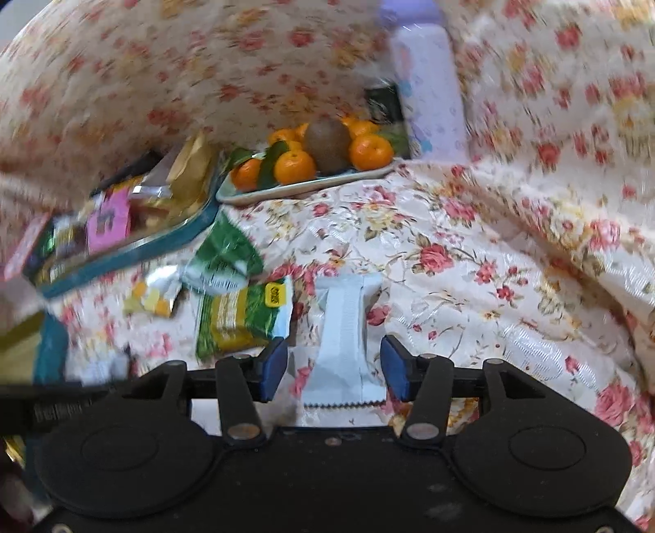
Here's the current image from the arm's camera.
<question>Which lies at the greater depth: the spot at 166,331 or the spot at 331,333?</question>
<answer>spot at 166,331</answer>
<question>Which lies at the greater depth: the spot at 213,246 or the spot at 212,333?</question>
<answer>spot at 213,246</answer>
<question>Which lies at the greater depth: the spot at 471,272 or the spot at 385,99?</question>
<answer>spot at 385,99</answer>
